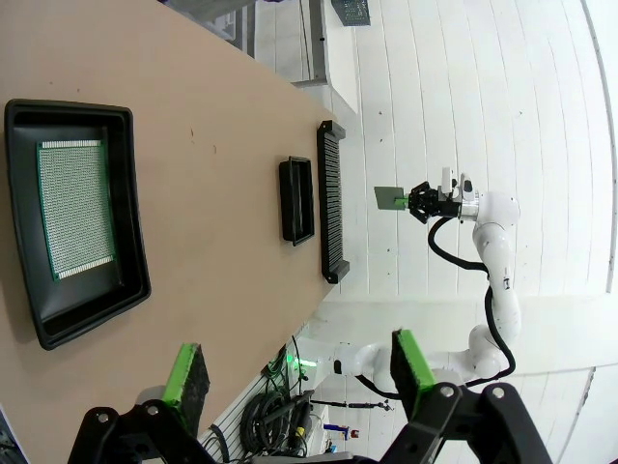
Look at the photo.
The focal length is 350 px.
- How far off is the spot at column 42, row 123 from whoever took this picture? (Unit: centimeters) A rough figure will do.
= 22
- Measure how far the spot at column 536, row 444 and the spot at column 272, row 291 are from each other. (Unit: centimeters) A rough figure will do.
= 64
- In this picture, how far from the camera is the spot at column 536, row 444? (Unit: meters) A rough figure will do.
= 0.07
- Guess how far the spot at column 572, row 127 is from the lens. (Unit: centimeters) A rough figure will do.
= 168
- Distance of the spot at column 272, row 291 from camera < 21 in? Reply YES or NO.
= NO
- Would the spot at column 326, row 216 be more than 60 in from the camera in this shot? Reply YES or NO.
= NO
